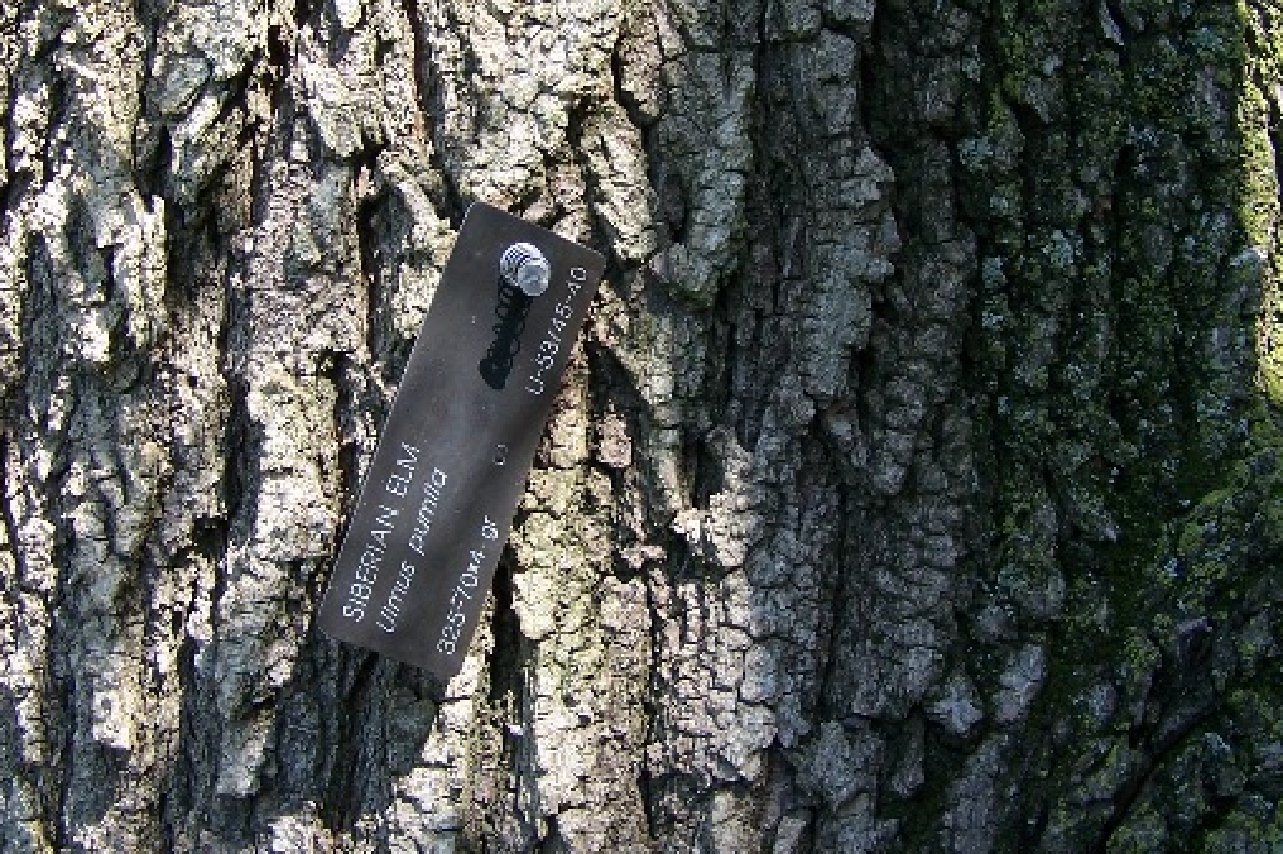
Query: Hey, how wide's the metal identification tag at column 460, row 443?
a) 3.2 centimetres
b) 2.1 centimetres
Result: a) 3.2 centimetres
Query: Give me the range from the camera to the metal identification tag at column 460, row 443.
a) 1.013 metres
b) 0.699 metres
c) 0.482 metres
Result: c) 0.482 metres
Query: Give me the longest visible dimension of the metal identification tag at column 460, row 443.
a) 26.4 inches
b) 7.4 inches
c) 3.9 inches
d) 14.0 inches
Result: c) 3.9 inches
